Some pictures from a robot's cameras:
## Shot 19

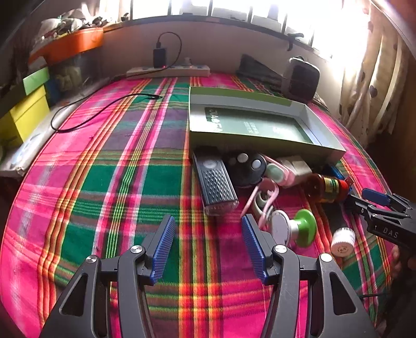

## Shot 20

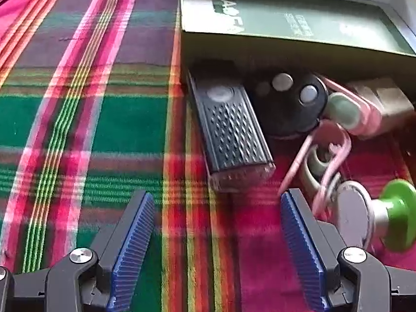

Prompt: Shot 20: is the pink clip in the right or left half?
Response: right

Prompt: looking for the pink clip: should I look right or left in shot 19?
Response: right

